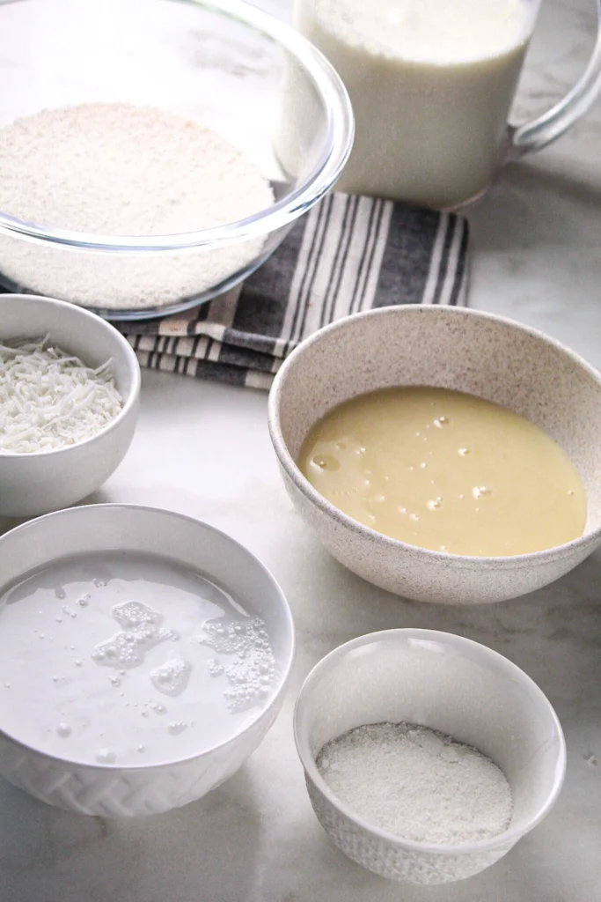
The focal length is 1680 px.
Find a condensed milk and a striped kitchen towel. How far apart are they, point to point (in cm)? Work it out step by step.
Condensed milk: at (445, 474), depth ≈ 70.5 cm
Striped kitchen towel: at (313, 289), depth ≈ 85.6 cm
Offset across the image ≈ 10.7 cm
Depth offset = 85.6 − 70.5 = 15.1 cm
Straight-line distance = √(offset across the image² + depth offset²) = √(10.7² + 15.1²) = 18.5 cm
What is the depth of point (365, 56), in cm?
82.6
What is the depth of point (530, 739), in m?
0.605
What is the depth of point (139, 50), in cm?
86.8
